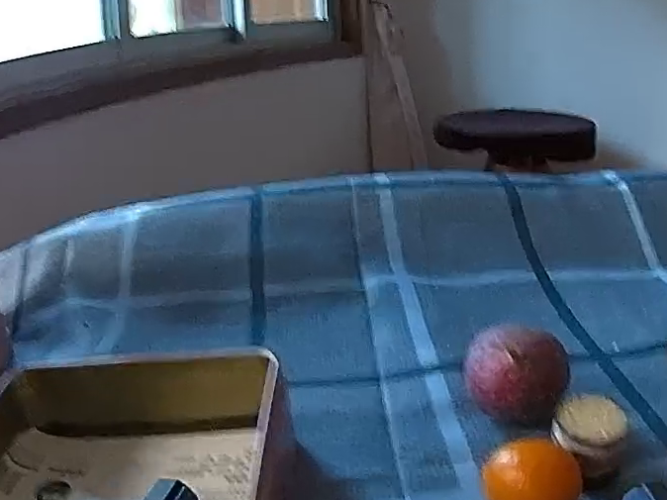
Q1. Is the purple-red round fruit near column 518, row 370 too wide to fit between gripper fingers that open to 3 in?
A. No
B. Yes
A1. A

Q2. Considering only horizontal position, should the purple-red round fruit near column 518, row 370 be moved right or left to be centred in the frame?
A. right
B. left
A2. B

